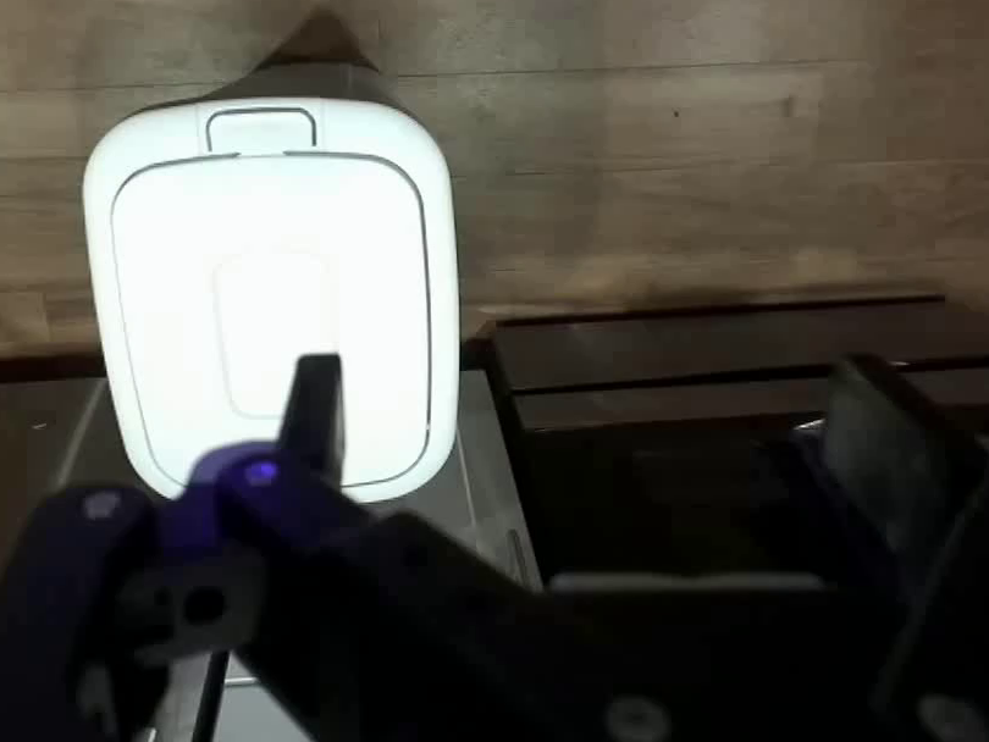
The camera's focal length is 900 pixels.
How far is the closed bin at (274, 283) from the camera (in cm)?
75.0
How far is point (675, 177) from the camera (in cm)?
134.4
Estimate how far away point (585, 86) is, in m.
1.29
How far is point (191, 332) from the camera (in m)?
0.76
